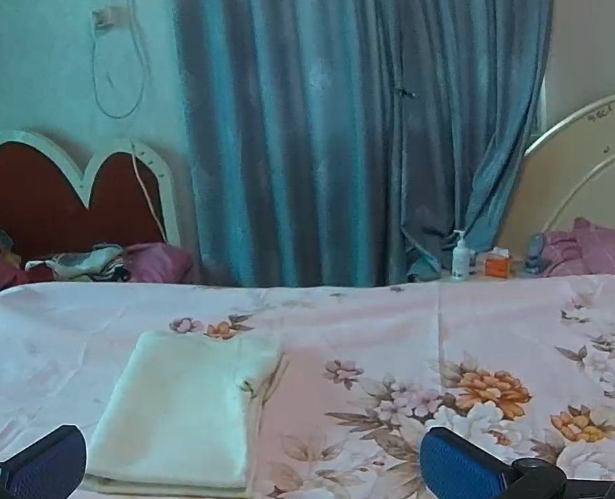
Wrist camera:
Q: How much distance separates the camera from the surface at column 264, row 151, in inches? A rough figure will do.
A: About 73 inches
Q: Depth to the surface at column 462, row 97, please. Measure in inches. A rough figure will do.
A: About 68 inches
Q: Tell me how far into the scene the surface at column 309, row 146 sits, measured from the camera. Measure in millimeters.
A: About 1851 millimeters
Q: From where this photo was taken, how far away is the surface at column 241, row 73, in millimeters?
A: About 1759 millimeters
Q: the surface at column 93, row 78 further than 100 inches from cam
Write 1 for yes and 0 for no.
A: 0
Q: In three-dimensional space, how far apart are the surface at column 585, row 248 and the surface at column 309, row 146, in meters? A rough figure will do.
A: About 1.11 meters
